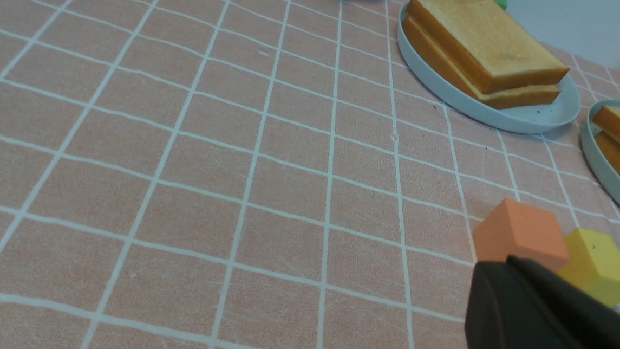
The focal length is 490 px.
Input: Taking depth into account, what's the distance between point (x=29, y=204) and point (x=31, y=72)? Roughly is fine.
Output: 91 millimeters
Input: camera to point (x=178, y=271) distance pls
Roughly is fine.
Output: 229 millimeters
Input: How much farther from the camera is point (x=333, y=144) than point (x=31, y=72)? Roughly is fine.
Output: 58 millimeters
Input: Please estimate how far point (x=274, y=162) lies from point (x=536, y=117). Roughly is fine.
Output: 274 millimeters
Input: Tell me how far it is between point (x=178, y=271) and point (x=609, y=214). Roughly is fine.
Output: 354 millimeters
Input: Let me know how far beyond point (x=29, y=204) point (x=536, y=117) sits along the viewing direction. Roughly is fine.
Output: 221 millimeters
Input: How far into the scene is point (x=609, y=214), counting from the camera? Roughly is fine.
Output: 403 millimeters
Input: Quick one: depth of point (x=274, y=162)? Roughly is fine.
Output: 299 millimeters
